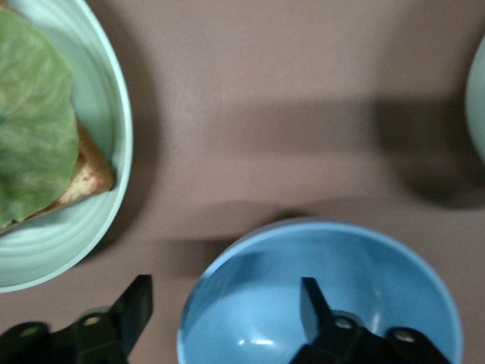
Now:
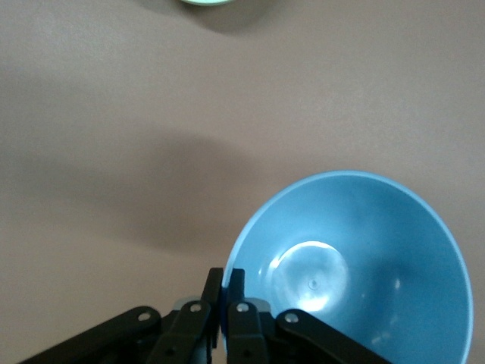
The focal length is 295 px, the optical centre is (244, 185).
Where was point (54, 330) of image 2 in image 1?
out of view
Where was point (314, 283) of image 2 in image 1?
out of view
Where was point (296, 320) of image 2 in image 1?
on the gripper
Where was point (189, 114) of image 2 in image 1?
out of view
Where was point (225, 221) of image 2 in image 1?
out of view
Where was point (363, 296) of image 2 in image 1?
out of view
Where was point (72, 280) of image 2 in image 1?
out of view
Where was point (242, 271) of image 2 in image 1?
on the gripper
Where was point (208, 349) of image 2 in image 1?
on the gripper
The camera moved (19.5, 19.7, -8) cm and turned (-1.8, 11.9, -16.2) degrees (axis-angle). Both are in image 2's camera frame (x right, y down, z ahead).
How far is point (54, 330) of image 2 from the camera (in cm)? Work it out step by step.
Match in image 1: out of view, so can't triangulate
Estimated depth ~ 35.8 cm
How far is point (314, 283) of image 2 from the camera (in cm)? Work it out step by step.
Match in image 1: out of view, so can't triangulate
Estimated depth ~ 19.8 cm
